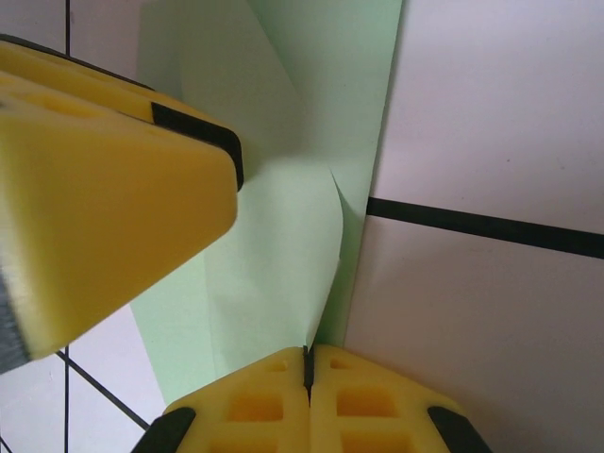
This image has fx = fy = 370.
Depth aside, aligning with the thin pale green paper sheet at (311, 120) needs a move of 0.0 centimeters to the right and 5.6 centimeters up.
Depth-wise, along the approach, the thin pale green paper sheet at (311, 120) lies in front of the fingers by 2.5 centimeters.
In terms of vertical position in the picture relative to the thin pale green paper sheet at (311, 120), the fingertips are further down.
